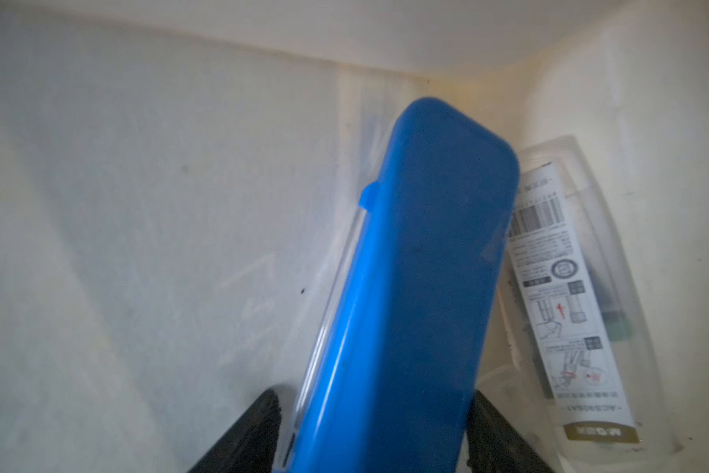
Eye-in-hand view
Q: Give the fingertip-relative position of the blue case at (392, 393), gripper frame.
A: right: 0.6 cm, then up: 2.6 cm, then back: 1.7 cm
